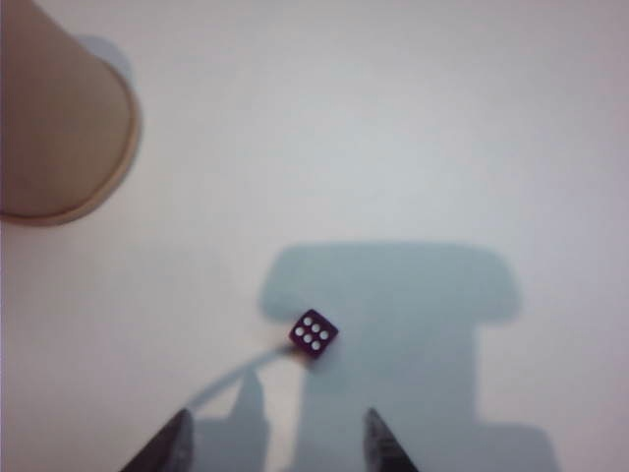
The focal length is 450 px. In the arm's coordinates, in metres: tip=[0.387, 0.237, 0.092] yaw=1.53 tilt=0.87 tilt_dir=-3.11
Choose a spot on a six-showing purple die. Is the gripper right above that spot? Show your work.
Six-showing purple die: at (313, 333)
Where the gripper would land: (306, 399)
Error right in the picture ~ 0.003 m
Error up in the picture ~ 0.019 m
Picture right, in the arm's axes = (cos(yaw), sin(yaw)) = (cos(1.53), sin(1.53)) = (0.041, 0.999)
Picture up, in the arm's axes = (-sin(yaw), cos(yaw)) = (-0.999, 0.041)
Move = error right * picture right + error up * picture up = 0.003 * (0.041, 0.999) + 0.019 * (-0.999, 0.041) = (-0.019, 0.004) m
Target = tip + move = (0.387, 0.237) + (-0.019, 0.004) = (0.368, 0.241) m
Length of the move = sqrt((-0.019)**2 + 0.004**2) = 0.019 m
Lined up (within 0.02 m)? 0.019 < 0.02, so yes
